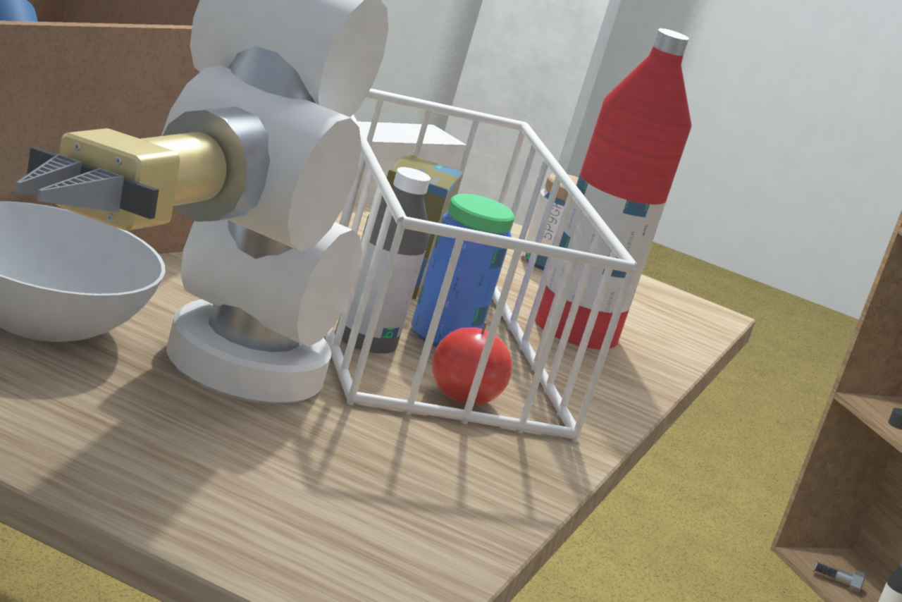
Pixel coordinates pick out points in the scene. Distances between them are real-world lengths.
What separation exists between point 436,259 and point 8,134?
0.40 m

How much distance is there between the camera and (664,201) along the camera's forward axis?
1781 mm

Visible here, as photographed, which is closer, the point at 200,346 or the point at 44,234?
the point at 200,346

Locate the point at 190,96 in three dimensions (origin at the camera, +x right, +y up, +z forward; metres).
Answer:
(-0.183, 0.144, 1.303)

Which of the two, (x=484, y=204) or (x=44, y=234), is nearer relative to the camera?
(x=44, y=234)

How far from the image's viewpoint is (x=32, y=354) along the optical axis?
1.45 meters

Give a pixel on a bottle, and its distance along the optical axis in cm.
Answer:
(626, 182), 175.1 cm

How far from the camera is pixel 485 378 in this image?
156.4cm

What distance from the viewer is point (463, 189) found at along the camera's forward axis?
3409 millimetres

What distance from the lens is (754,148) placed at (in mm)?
4288

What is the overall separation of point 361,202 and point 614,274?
29.9 centimetres

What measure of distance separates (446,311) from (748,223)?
2751 mm

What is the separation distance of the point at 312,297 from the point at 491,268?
10.27 inches

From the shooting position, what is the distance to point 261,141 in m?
1.27

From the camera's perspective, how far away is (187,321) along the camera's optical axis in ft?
4.94

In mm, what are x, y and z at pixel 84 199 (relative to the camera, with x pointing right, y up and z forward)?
(-226, 63, 1143)

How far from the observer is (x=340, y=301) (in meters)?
1.52

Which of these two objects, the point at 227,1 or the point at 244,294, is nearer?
the point at 227,1
